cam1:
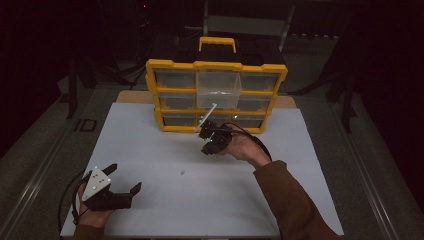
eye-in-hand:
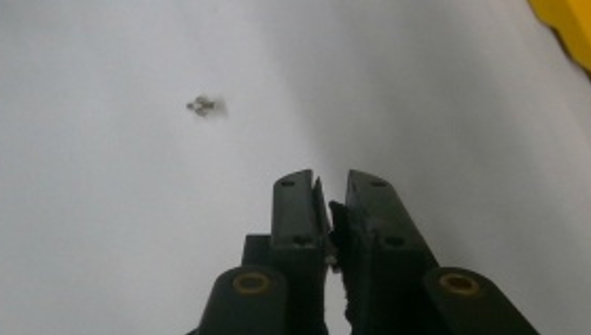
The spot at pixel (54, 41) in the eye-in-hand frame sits 8.9 inches from the camera.
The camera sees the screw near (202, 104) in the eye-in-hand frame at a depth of 8.8 inches.
